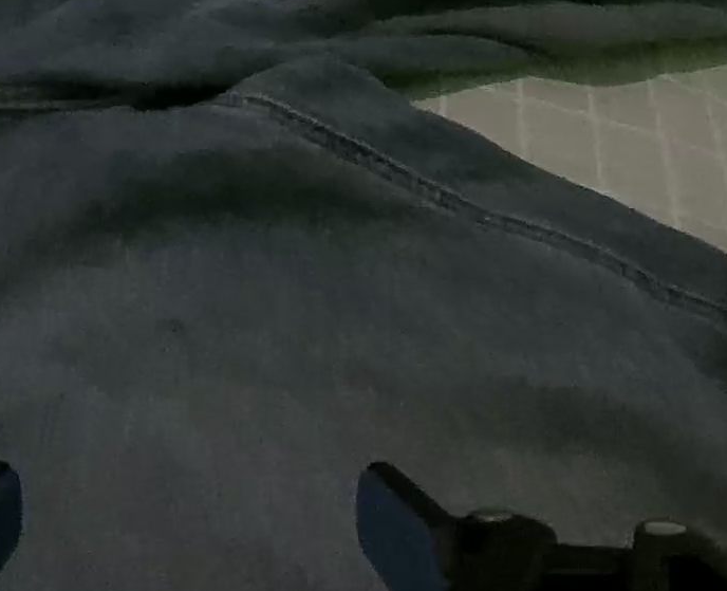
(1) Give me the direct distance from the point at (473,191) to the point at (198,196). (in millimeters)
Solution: 110 mm
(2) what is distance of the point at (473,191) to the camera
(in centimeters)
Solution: 31.5 cm
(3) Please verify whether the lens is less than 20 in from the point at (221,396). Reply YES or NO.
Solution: YES
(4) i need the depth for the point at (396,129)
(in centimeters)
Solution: 31.5 cm
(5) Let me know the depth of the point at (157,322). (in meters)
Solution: 0.260 m
